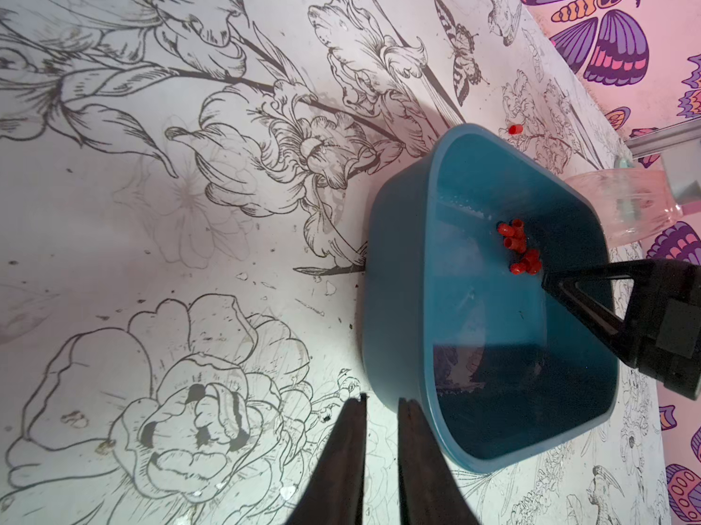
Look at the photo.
### How far forward is the pink bottle @ (x=630, y=196), measured from the fingertips along where the gripper points? [inches]
about 9.7 inches

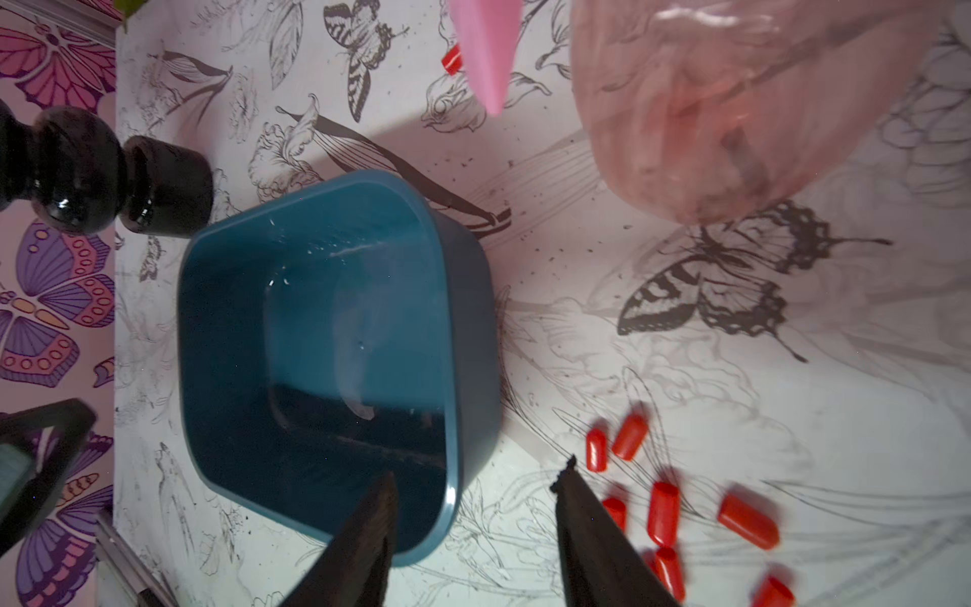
### How far forward is the dark vase, measured from the fingertips along where the gripper points? [inches]
about 9.0 inches

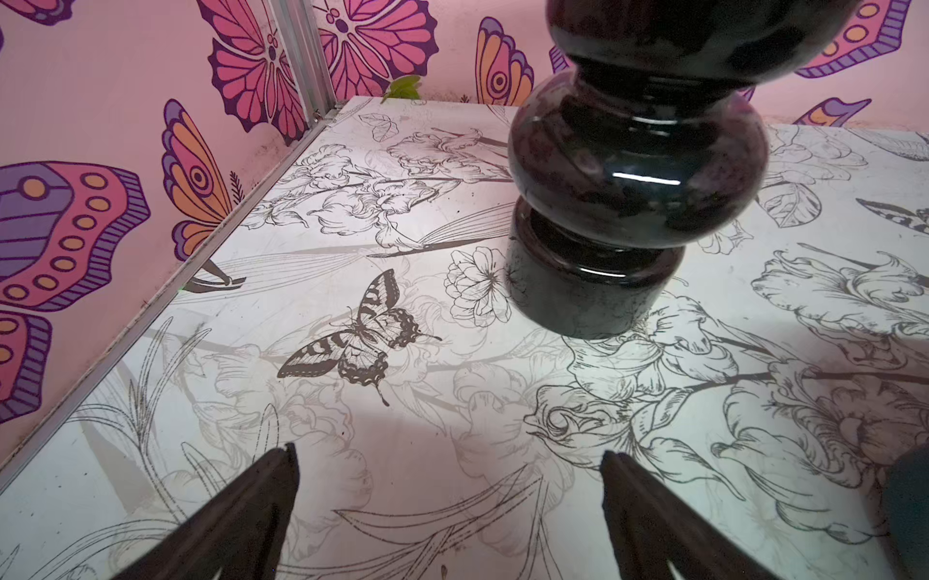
### How far forward is the dark vase, measured from the fingertips along where the gripper points? [inches]
about 2.5 inches

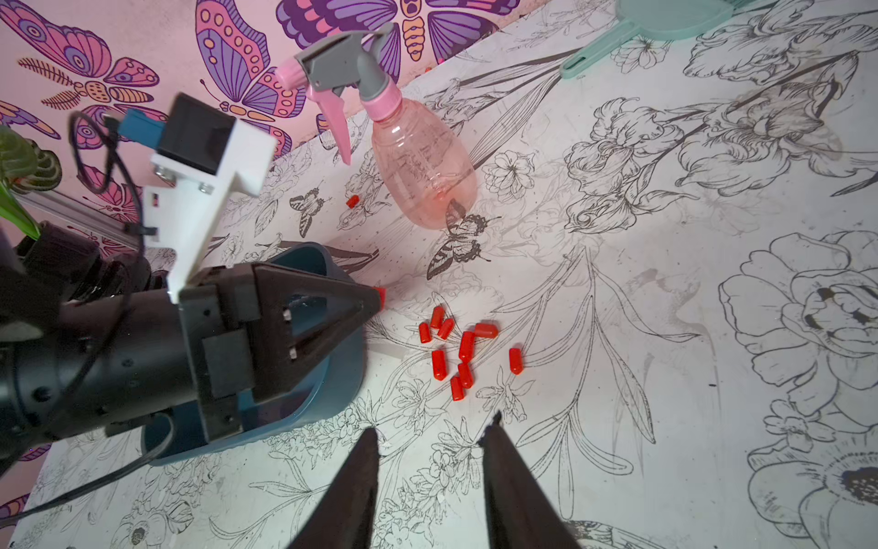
### How far forward is the pale green brush @ (x=660, y=19), measured from the fingertips along where the gripper points? [inches]
about 12.5 inches

